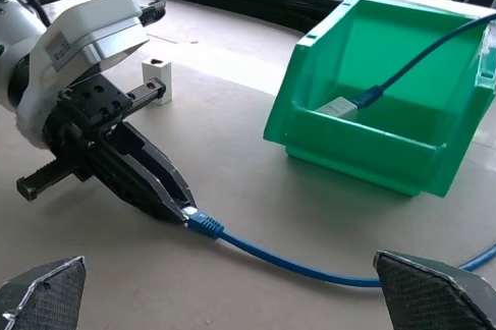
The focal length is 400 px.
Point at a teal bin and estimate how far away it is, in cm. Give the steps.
Pixel: (405, 144)
Edges: (293, 55), (481, 119)
Size in the image = sqrt((481 - 293)**2 + (119 - 55)**2) = 199 px
True size ~ 12.1 cm
Depth = focal length * true size / size in the image = 400 * 12.1 / 199 = 24.3 cm
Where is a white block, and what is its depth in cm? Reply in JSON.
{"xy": [154, 67], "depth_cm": 35.5}
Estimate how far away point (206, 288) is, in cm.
21.7
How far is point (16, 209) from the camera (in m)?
0.26
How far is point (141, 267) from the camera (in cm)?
22.7
